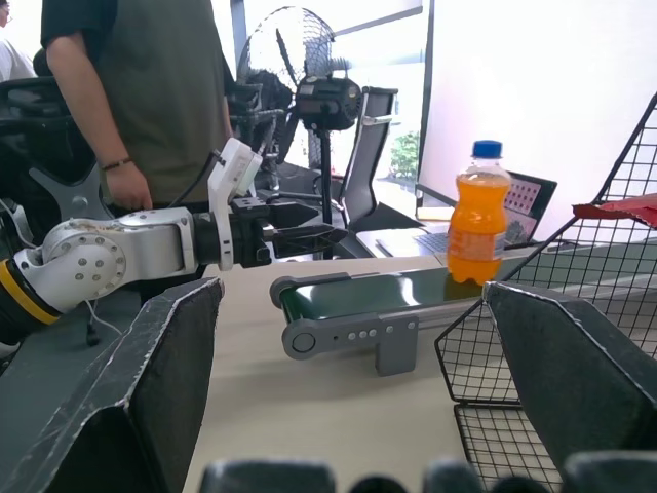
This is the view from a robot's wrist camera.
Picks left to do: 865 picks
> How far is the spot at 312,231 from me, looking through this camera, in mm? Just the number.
385
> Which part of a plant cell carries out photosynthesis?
The chloroplast
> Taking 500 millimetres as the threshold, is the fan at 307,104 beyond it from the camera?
Yes
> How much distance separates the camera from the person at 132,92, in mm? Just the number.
919
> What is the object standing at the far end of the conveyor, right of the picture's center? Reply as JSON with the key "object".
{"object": "bottle of orange drink"}
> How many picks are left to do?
865 picks
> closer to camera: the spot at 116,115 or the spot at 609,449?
spot at 609,449
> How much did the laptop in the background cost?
Can't tell from the photo.
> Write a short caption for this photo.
Robot arm beside a small conveyor belt
